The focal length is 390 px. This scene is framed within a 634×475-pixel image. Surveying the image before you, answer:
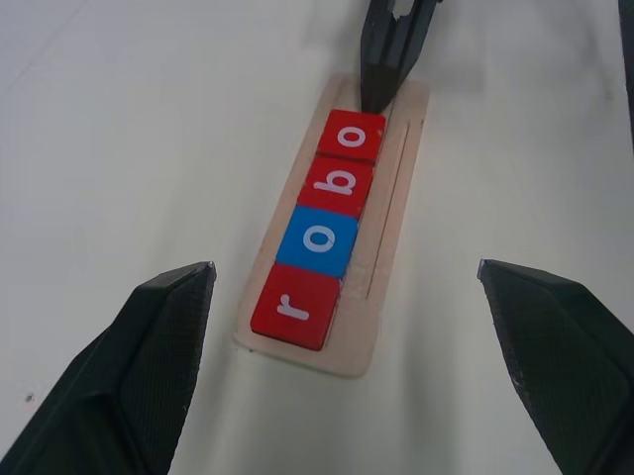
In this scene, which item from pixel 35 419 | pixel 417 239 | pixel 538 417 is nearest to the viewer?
pixel 35 419

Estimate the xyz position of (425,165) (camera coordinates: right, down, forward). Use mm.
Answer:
(56, -38, 203)

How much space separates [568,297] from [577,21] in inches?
10.32

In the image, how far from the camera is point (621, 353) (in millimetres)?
61

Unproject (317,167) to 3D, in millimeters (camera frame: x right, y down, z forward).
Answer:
(0, -36, 197)

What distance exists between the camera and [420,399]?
15.2 centimetres

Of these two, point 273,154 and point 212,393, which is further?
point 273,154

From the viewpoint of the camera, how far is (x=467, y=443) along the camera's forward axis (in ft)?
0.47

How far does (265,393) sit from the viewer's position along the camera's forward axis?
156 mm

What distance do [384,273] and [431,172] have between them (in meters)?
0.06

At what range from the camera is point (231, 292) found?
176 mm

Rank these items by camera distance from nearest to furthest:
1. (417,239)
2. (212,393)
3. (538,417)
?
(538,417) < (212,393) < (417,239)

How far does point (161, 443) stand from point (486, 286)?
8.3 centimetres

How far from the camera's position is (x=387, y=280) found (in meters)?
0.17

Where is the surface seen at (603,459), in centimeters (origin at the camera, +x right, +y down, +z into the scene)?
(4.7, 3.6, 6.3)

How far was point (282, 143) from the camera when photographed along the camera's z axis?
215mm

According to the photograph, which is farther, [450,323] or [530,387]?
[450,323]

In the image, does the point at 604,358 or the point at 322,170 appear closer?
the point at 604,358

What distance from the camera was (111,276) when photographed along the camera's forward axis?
0.607 ft

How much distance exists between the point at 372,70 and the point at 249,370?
0.17m

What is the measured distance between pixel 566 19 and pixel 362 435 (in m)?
0.28

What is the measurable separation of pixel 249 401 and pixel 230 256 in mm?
65

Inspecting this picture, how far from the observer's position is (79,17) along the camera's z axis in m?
0.29
